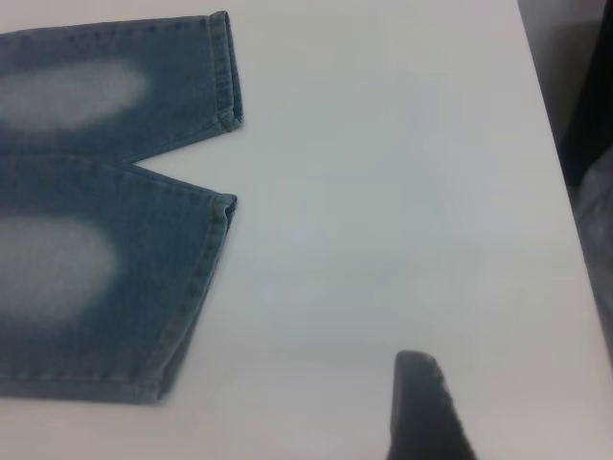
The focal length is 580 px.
From the camera, how far is the leg hems at pixel (196, 287)? Tell me briefly.
Its depth is about 467 mm.
i need the depth for the spot at pixel (330, 329)
Tell me briefly.
Around 438 mm.
